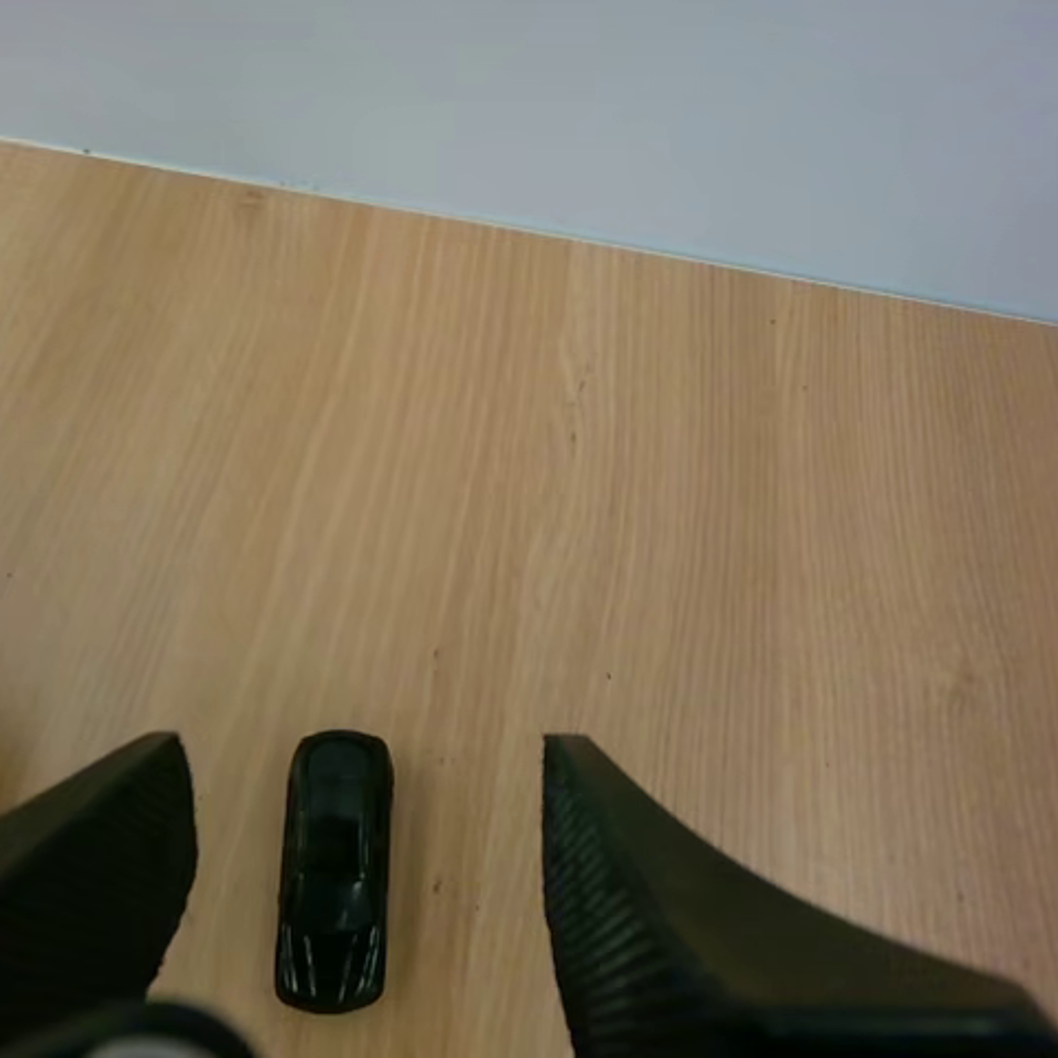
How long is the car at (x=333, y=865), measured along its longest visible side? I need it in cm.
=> 6.8 centimeters.
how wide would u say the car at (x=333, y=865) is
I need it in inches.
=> 1.1 inches.
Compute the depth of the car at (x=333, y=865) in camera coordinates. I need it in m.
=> 0.212 meters.
